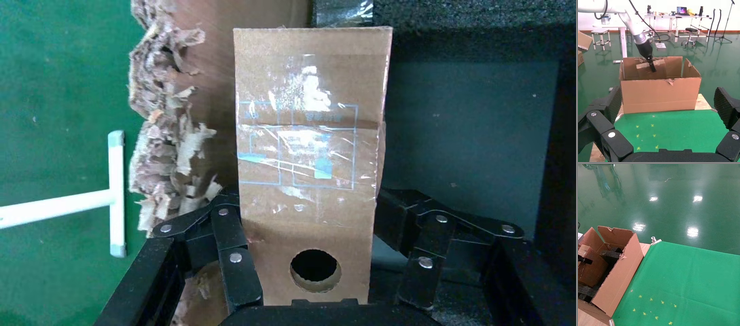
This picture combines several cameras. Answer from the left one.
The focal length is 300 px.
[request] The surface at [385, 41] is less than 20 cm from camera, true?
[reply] Yes.
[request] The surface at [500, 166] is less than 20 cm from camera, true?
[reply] No.
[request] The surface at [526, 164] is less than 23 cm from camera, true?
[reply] No.
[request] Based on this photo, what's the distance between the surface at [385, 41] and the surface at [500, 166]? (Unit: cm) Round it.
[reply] The distance separating the surface at [385, 41] and the surface at [500, 166] is roughly 29 cm.
